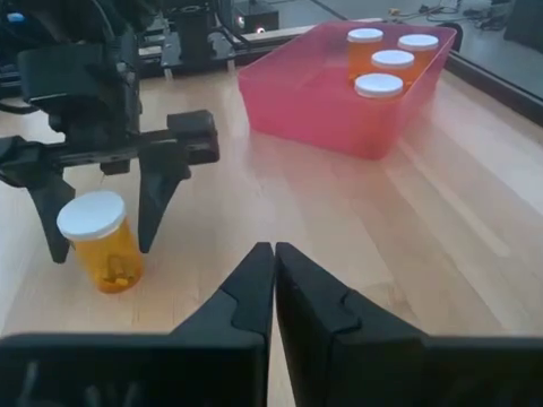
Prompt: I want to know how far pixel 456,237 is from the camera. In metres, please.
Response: 0.304 metres

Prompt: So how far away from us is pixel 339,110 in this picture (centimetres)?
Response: 37.3 centimetres

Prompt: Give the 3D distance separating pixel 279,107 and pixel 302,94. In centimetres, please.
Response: 3.7 centimetres

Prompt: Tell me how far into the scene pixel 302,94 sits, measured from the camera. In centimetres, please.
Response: 38.3 centimetres

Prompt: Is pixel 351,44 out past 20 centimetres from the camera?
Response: Yes

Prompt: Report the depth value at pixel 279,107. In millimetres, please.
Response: 412 millimetres

